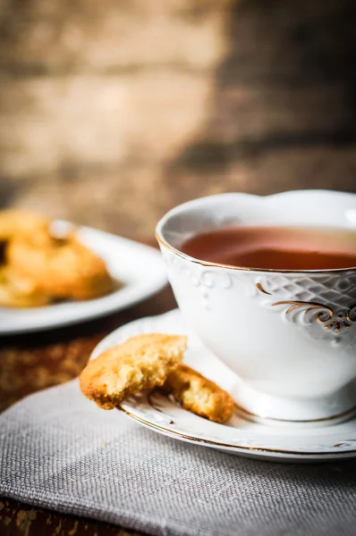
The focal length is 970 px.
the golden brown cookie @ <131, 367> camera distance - 0.361 m
